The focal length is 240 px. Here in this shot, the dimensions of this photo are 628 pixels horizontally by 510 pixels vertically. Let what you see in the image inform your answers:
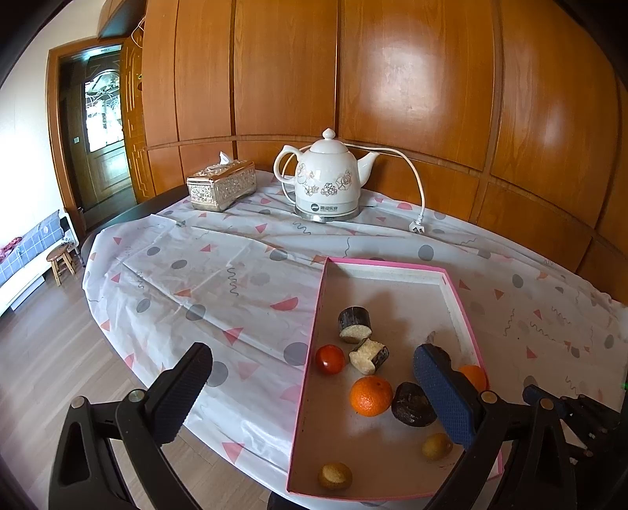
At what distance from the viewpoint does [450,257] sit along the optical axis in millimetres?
390

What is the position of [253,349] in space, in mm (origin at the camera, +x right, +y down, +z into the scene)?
(-64, 84, 252)

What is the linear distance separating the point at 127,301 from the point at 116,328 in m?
0.049

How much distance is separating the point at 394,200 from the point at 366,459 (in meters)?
0.537

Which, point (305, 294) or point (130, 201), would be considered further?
point (130, 201)

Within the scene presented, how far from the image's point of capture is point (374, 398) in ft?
0.574

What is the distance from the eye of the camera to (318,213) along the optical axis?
50.3 cm

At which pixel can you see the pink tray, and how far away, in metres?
(310, 353), 0.223 metres

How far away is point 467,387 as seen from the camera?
0.069 meters

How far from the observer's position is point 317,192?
470mm

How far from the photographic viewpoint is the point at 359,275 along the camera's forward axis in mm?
349

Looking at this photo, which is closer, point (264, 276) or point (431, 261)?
point (264, 276)

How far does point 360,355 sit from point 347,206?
0.361 metres

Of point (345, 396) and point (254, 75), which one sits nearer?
point (345, 396)

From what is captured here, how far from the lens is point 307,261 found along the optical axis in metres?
0.390

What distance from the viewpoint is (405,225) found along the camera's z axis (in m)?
0.501

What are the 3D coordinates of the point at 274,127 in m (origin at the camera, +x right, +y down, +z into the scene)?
(-0.111, -0.430, 0.610)

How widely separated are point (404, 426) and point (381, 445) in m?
0.029
